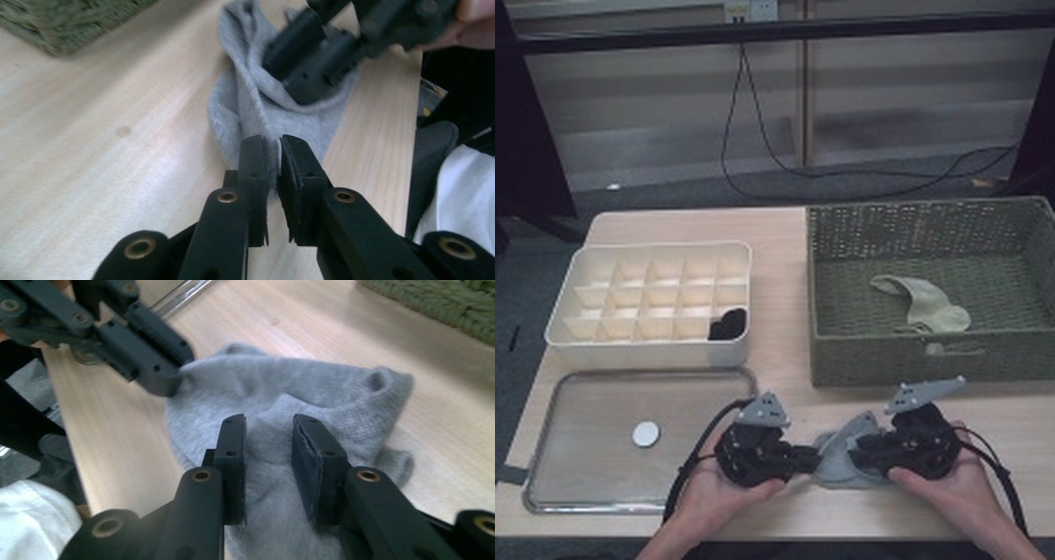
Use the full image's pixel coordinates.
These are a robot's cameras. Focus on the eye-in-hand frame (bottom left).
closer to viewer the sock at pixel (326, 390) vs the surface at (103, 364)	The sock at pixel (326, 390).
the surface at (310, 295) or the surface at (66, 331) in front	The surface at (66, 331).
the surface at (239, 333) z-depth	6.4 inches.
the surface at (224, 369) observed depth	4.2 inches.
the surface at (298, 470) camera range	3.6 inches.
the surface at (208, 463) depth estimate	3.1 inches.
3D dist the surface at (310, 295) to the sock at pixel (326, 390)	3.5 inches.
